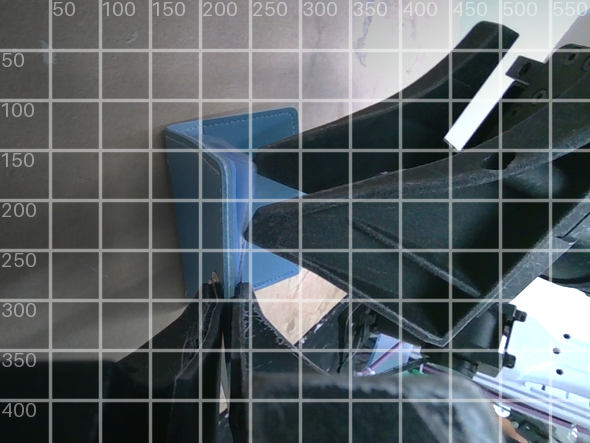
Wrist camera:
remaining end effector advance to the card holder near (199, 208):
1.2 in
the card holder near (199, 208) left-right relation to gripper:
Left
